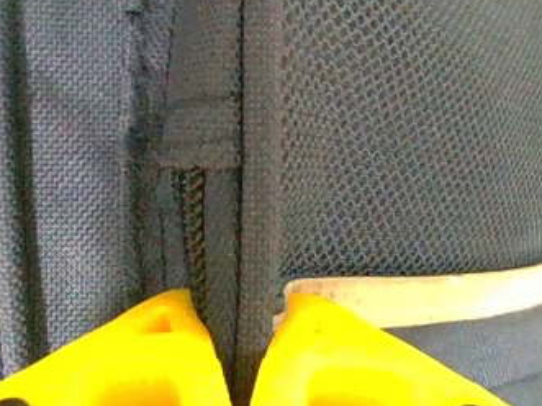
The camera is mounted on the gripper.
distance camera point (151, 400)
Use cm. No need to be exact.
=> 7 cm.
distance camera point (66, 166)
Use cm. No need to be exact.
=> 10 cm.
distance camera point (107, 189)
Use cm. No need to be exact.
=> 10 cm.
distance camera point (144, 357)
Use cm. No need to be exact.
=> 8 cm.
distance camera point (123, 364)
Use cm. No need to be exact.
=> 7 cm.
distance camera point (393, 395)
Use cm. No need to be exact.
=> 7 cm.
